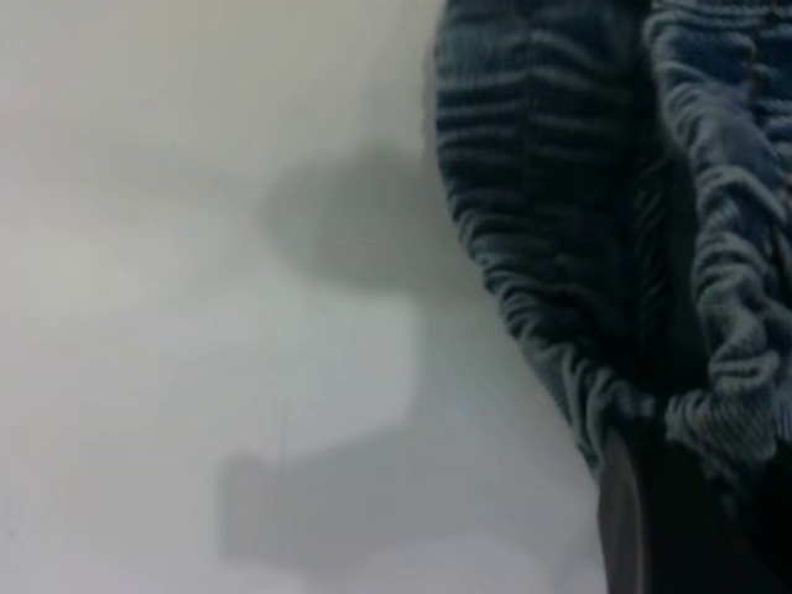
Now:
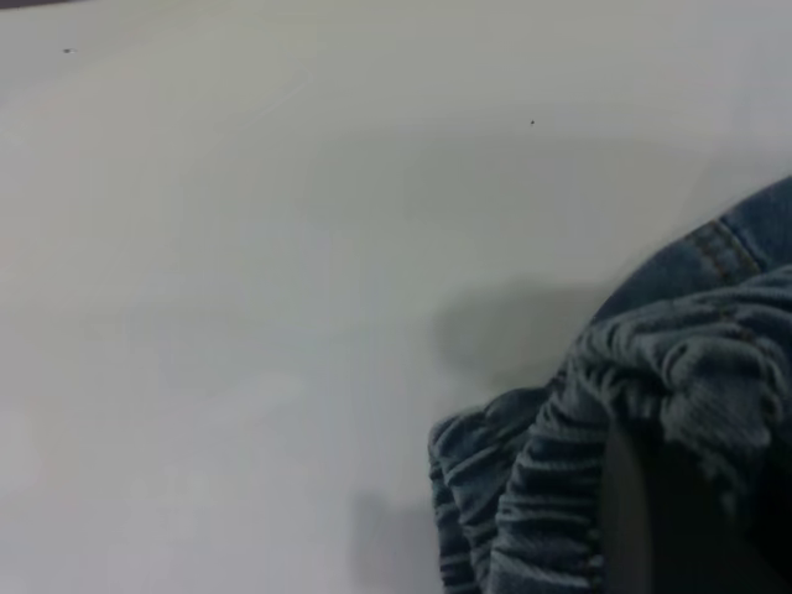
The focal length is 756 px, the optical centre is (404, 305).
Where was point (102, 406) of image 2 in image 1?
out of view
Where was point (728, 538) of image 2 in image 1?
on the gripper
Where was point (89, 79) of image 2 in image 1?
out of view
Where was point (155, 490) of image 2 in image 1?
out of view
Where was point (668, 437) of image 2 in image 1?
on the gripper
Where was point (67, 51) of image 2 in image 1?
out of view
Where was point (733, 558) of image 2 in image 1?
on the gripper
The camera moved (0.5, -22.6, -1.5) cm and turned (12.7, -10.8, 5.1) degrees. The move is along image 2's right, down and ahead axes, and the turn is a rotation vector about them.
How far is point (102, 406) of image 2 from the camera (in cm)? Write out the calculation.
In image 1: out of view, so can't triangulate
Estimated depth ≈ 24.6 cm
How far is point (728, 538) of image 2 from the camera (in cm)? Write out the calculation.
In image 1: it moves with the camera, so can't triangulate
Estimated depth ≈ 9.1 cm
